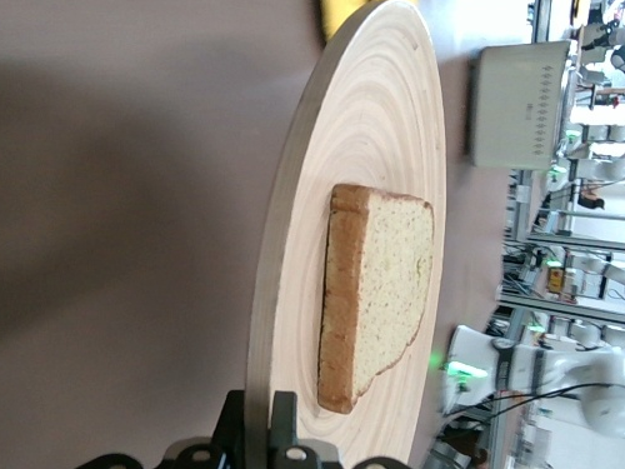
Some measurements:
Give me the direct distance from the toast near (380,289) to the plate near (386,113). Measure in inches. Write numbers in words.
Four inches

Estimate the camera's range to the toast near (380,289). Measure in inches. Write numbers in words.
Ten inches

Could you estimate how far pixel (594,355) is from the camera (inches)? Write numbers in words.
Forty inches

